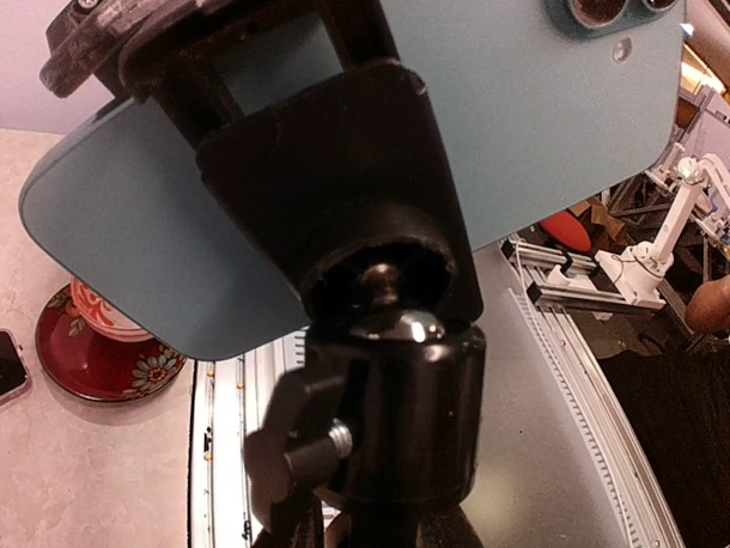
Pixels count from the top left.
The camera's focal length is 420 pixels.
> which one closer to camera, the surface at (545, 381) or the surface at (1, 233)?
The surface at (1, 233), it seems.
> Find the distance between the surface at (631, 394) and the camera.
The surface at (631, 394) sits about 597 millimeters away.
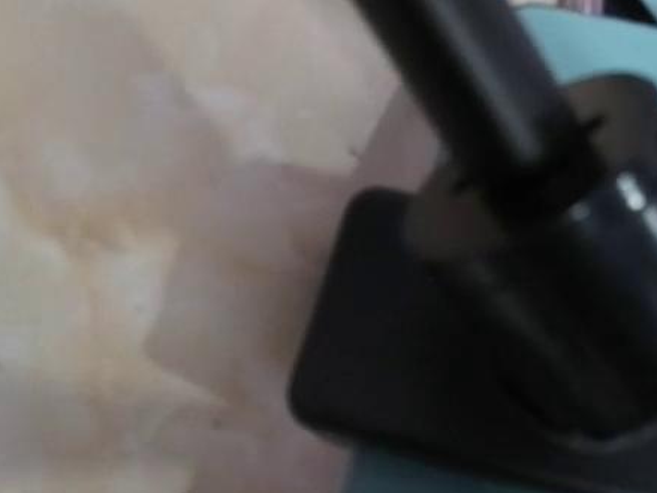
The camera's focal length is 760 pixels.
> which one closer to camera, the surface at (570, 376) or the surface at (358, 298)?
The surface at (570, 376), it seems.
> Find the distance between the surface at (104, 360) and the camera.
The surface at (104, 360) sits about 109 millimeters away.
